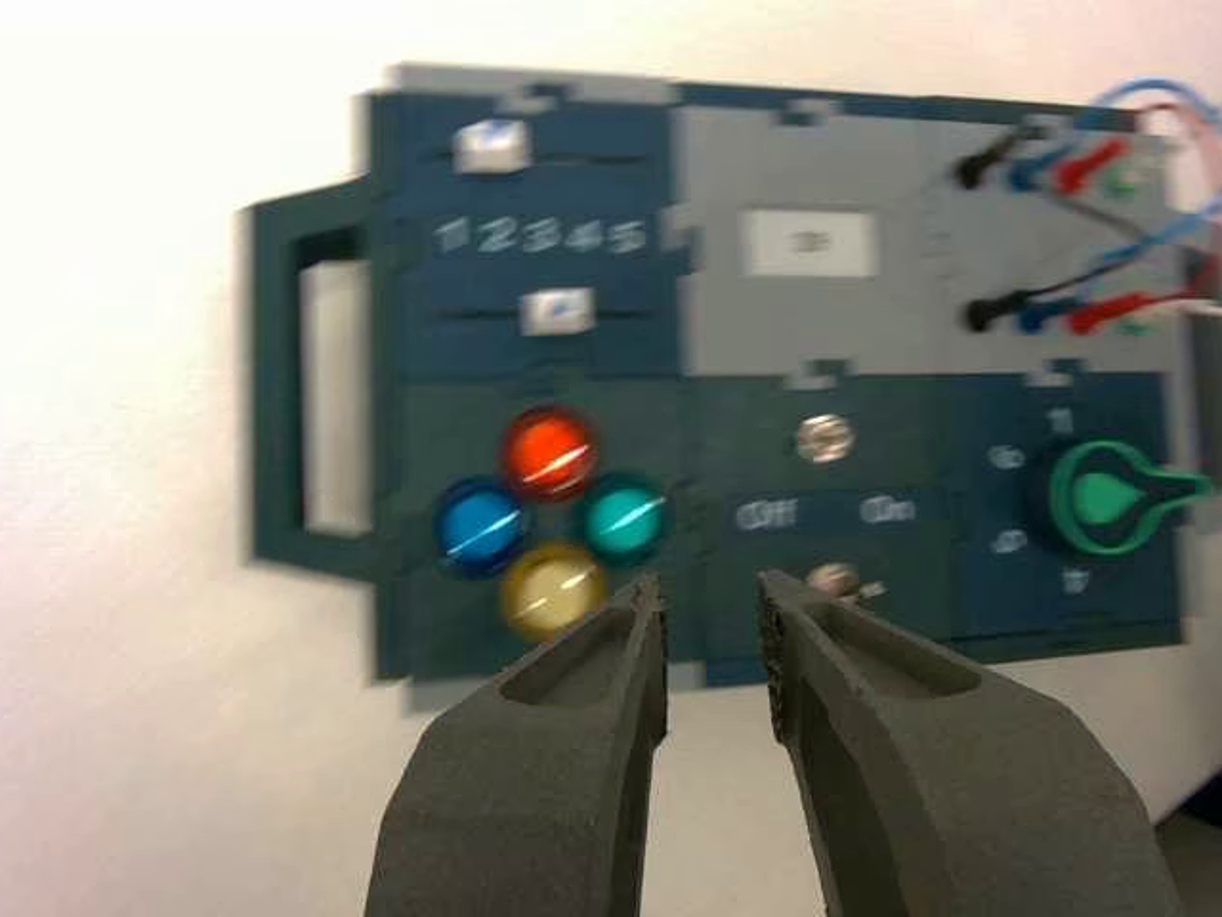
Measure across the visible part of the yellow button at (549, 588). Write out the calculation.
Physical size: about 3.4 cm
Endpoints: (504, 618), (592, 560)
Size in the image = sqrt((592 - 504)^2 + (618 - 560)^2) = 105 px
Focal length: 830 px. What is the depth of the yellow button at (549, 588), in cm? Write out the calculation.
Depth = focal length * physical size / size in the image = 830 * 3.4 / 105 = 26.9 cm
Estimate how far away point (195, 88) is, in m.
0.35
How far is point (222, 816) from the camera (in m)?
0.33
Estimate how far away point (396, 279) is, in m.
0.28
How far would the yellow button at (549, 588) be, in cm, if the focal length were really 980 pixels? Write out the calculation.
Depth = focal length * physical size / size in the image = 980 * 3.4 / 105 = 31.7 cm
